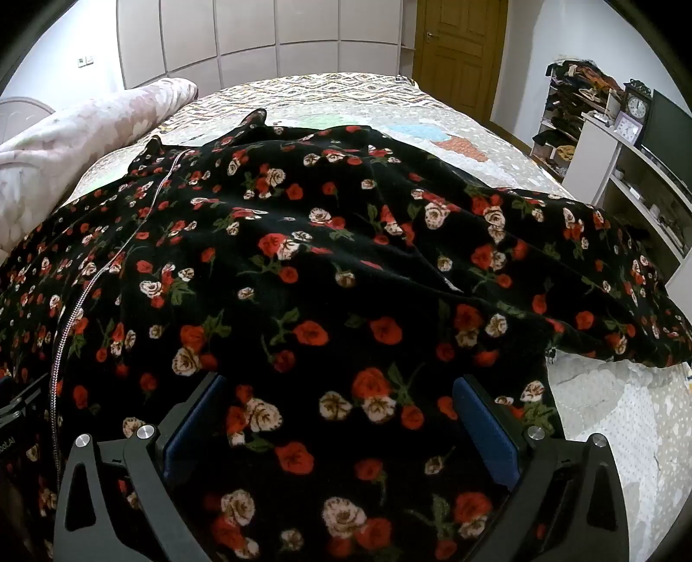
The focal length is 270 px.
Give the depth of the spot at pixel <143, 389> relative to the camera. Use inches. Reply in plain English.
I'd estimate 4 inches.

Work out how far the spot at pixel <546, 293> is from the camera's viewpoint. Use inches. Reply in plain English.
About 5 inches from the camera.

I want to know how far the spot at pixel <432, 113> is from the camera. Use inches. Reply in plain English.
Roughly 16 inches.

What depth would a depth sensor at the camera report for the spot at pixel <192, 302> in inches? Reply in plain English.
Maybe 5 inches.

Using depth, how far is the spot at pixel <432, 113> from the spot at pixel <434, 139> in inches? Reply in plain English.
Close to 8 inches.

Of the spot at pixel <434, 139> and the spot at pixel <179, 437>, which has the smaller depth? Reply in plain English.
The spot at pixel <179, 437> is in front.

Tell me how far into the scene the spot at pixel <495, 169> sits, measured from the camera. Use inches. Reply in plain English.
The camera is 10 inches from the spot at pixel <495, 169>.

